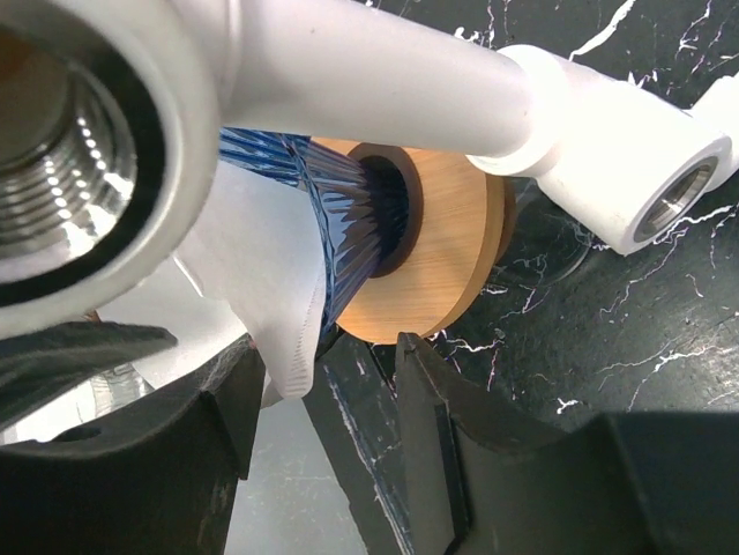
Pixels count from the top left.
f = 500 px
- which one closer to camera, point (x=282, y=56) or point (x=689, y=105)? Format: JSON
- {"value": "point (x=282, y=56)"}
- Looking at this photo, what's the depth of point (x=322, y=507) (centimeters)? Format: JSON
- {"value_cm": 51.1}
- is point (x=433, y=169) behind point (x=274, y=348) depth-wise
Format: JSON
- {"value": true}
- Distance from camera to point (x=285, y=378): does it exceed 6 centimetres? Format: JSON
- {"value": true}
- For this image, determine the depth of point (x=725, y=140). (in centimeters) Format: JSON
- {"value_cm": 12.7}
